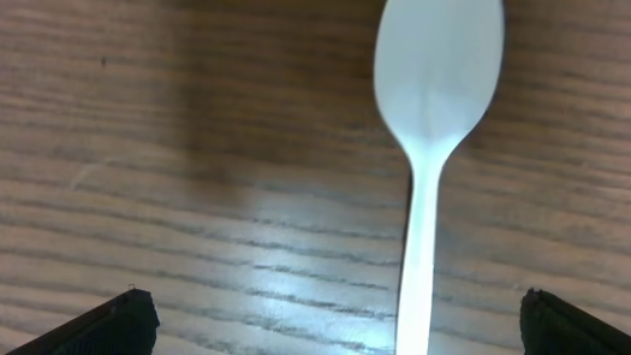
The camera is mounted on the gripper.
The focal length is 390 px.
[request] Distance and direction, both horizontal and vertical, from the gripper's aim to the spoon at pixel x=438, y=71 in m? Leave out the unit. Use signs: + is right and down.
[reply] [0.033, -0.047]
[request] Give the depth of the spoon at pixel x=438, y=71 relative to the camera. Answer in m. Leave out the unit.
[reply] 0.121
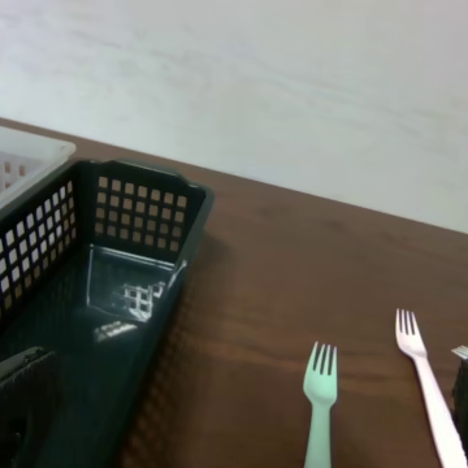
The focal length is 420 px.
[request] Distance and direction, both horizontal and vertical, from the gripper's aim to the green fork at pixel x=321, y=403 in m? Leave out the unit. Positive means right and down.
[reply] [0.048, 0.167]
[request] Give the depth of the green fork at pixel x=321, y=403 relative to the camera. Answer in m. Leave out the unit.
[reply] 0.302
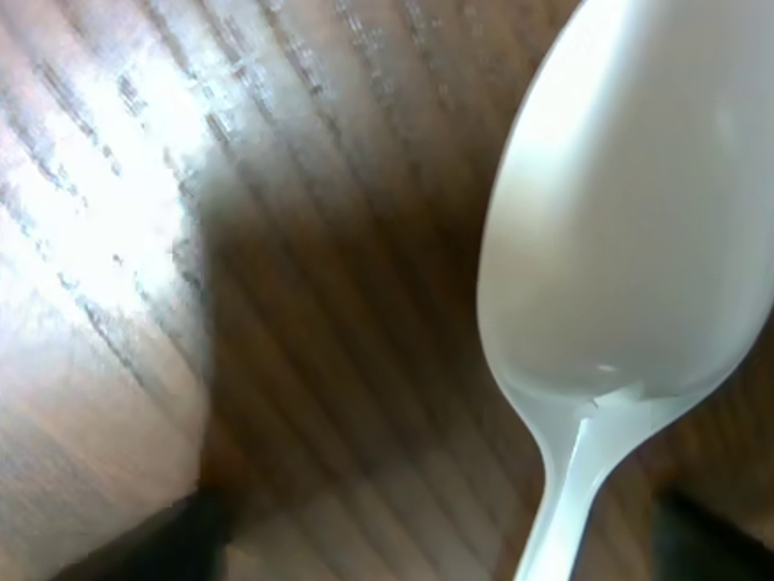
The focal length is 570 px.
[request] Distance and direction, both horizontal and vertical, from the gripper's aim to the white plastic spoon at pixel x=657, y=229 in m? Leave out the unit. Count right and down as positive.
[reply] [0.028, -0.052]
[request] Give the depth of the white plastic spoon relative to the camera. Answer in m. Leave out the unit.
[reply] 0.068
